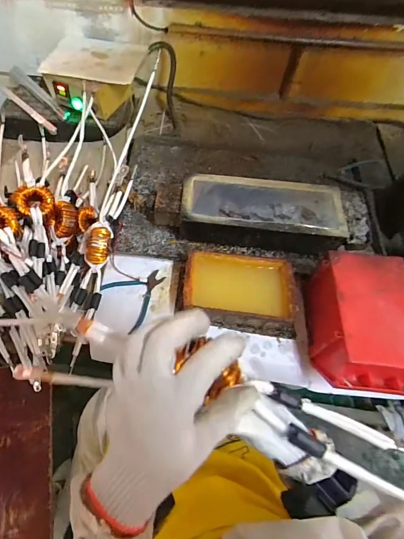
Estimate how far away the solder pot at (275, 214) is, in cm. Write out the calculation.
Endpoints: (180, 207), (348, 224)
Physical size: about 36.9 cm
Size in the image = sqrt((348 - 180)^2 + (224 - 207)^2) = 169 px
Focal length: about 320 px
Distance = focal length * physical size / size in the image = 320 * 36.9 / 169 = 69.9 cm
